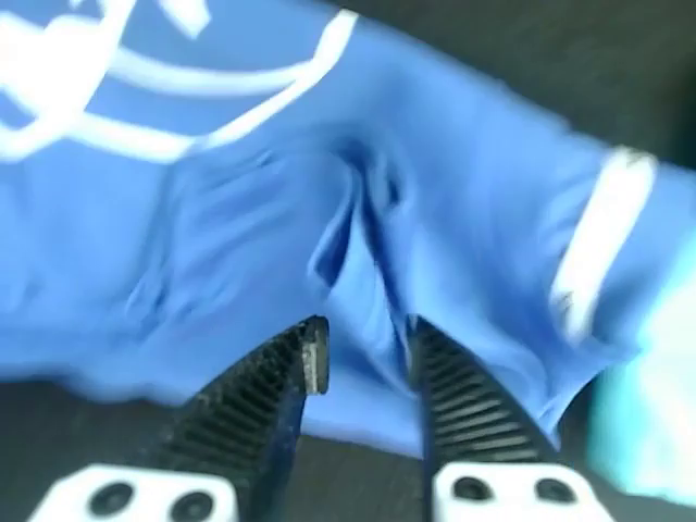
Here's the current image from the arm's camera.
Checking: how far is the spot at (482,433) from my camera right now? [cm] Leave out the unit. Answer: 9.0
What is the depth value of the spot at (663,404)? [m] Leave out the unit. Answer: 0.161
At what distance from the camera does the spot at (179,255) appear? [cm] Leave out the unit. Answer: 15.6
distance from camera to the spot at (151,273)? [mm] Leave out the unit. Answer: 157
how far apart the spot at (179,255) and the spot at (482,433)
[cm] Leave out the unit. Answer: 10.8
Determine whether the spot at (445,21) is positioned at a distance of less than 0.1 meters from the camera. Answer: no
